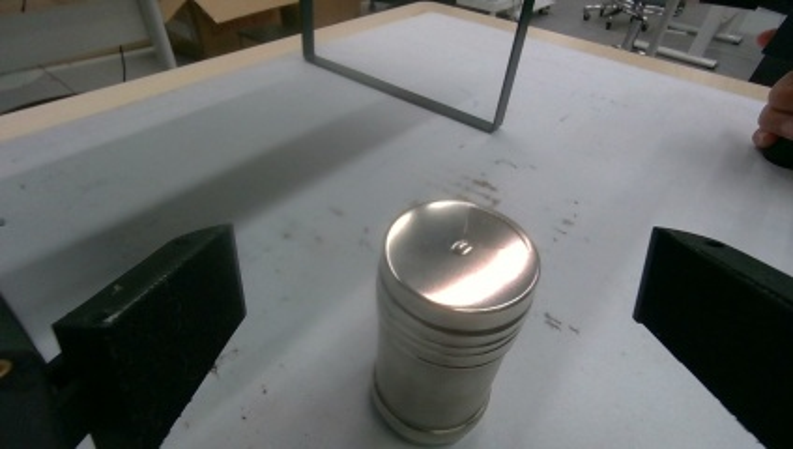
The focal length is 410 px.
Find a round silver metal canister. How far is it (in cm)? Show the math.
Location: (459, 272)
Edges: (379, 303), (509, 343)
Size in pixels = sqrt((509 - 379)^2 + (343 - 303)^2) = 136 px
Real size ≈ 3.4 cm
Distance from the camera = focal length * real size / size in pixels = 410 * 3.4 / 136 = 10.2 cm
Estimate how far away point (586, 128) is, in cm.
32.5
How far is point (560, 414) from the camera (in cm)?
15.3
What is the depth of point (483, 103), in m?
0.347
